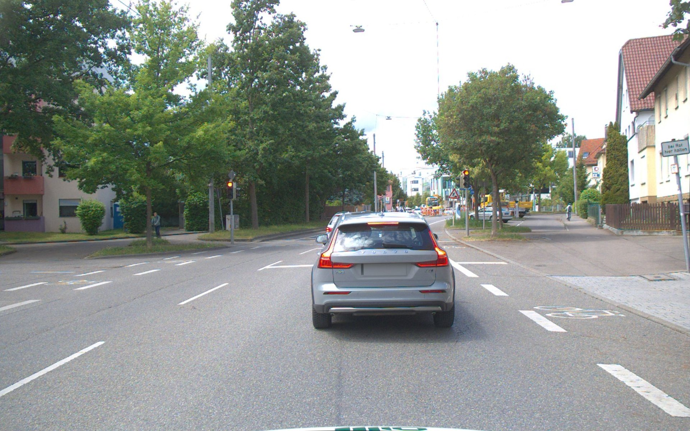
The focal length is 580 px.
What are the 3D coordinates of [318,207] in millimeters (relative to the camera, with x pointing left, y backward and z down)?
(3527, -63595, -531)

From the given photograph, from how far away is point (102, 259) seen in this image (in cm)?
2310

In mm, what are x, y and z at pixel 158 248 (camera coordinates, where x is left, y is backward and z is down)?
(8723, -26352, 1560)

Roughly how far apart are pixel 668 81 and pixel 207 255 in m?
24.2

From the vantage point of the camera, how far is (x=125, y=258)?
2338 centimetres

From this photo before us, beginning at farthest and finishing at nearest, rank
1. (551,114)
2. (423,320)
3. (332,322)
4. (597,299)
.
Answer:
(551,114) → (597,299) → (423,320) → (332,322)

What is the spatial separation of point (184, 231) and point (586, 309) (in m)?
40.2

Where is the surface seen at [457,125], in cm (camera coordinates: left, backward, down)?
(-458, -2498, -356)

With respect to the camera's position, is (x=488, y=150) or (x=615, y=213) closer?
(x=488, y=150)

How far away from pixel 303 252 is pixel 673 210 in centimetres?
1562

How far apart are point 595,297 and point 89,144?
2102 centimetres

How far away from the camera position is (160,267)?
1862 centimetres

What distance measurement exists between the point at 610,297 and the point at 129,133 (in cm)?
1932

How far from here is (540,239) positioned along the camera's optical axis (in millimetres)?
26026

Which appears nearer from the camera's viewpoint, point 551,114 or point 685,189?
point 551,114

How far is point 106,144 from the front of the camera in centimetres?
2389

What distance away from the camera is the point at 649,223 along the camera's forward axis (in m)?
25.4

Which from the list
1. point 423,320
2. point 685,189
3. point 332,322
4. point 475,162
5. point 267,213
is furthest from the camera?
point 267,213

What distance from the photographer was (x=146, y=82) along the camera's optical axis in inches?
946

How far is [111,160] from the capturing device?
23.6 m

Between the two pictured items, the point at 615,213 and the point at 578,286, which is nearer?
the point at 578,286

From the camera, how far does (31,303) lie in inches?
446

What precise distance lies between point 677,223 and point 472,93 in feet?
33.4
